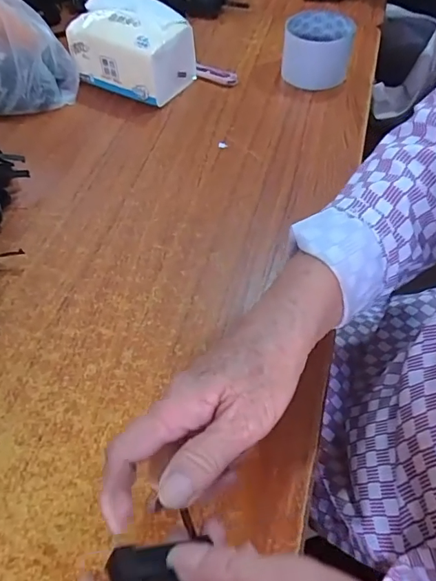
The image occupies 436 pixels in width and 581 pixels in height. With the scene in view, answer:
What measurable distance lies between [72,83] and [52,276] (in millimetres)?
293

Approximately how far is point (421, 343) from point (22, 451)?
0.286 meters

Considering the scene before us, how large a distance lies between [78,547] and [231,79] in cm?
52.8

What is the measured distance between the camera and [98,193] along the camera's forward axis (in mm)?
481

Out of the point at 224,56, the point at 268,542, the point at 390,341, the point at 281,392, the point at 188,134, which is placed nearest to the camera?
the point at 281,392

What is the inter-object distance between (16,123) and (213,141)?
23.8cm

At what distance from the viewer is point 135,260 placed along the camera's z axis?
42.7cm

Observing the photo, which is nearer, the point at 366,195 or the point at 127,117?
the point at 366,195

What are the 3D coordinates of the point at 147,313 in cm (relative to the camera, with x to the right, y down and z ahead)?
(-6.0, 1.9, 39.2)

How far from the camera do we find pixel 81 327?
386mm

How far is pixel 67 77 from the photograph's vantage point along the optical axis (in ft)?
1.896

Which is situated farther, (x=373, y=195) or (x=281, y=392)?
(x=373, y=195)

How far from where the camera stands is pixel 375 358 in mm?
423

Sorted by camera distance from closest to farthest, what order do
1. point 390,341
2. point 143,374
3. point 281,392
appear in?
point 281,392, point 143,374, point 390,341

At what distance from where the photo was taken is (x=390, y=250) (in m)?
0.295

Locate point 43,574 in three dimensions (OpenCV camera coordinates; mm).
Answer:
(-106, 172, 285)

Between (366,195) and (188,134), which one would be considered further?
(188,134)

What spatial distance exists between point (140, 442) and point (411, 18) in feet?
2.986

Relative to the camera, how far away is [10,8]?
504mm

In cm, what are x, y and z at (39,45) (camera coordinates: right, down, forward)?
(-20.6, -28.4, 52.7)

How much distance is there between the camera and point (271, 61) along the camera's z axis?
0.624 m

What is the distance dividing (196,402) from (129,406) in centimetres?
12.2

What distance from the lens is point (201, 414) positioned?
24.3 cm
